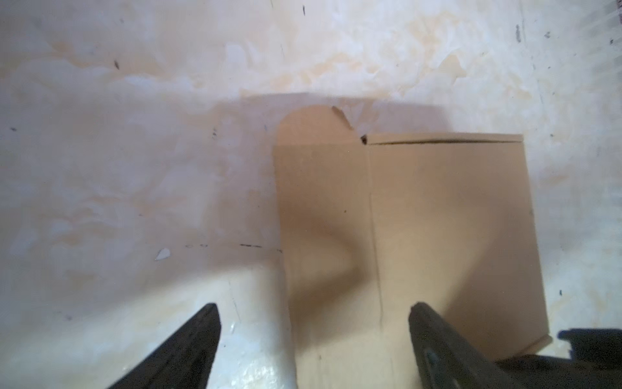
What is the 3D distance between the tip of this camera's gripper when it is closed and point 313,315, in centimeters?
1.0

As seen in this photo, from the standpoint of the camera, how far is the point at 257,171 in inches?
5.75

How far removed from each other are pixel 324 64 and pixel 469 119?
0.553 feet

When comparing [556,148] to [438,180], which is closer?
[438,180]

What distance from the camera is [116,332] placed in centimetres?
11.3

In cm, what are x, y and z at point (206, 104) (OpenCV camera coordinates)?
(-6.9, -5.2, 13.7)

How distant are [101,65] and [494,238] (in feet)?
0.855

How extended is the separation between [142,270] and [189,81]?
10.6cm

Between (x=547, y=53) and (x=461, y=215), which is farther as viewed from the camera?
(x=547, y=53)

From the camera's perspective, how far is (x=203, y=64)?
0.139 m

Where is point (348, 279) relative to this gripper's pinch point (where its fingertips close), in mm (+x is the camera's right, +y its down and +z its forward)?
(17, -10, 16)

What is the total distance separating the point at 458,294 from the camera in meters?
0.135

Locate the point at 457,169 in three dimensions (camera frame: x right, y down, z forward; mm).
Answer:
(92, -14, 142)

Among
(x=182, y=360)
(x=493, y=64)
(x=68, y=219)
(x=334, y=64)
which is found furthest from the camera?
(x=493, y=64)

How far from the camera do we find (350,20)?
0.184m

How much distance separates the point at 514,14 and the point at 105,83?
0.435m

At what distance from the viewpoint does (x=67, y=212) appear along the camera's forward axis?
4.33 inches

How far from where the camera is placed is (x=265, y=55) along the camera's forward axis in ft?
0.506

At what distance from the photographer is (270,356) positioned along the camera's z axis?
141mm

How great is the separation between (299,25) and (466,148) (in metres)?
0.146

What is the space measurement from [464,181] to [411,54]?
0.431 ft

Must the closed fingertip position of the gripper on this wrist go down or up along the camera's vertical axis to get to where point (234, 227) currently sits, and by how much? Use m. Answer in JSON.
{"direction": "up", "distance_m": 0.030}

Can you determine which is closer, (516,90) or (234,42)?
(234,42)

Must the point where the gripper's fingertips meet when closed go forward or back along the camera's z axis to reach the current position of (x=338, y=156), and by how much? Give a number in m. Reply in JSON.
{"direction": "forward", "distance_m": 0.019}

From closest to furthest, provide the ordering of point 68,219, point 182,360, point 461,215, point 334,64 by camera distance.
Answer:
point 182,360 → point 68,219 → point 461,215 → point 334,64

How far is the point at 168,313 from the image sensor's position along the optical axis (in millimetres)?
122

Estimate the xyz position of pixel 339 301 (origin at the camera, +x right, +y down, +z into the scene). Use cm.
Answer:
(1.2, 5.0, 10.8)
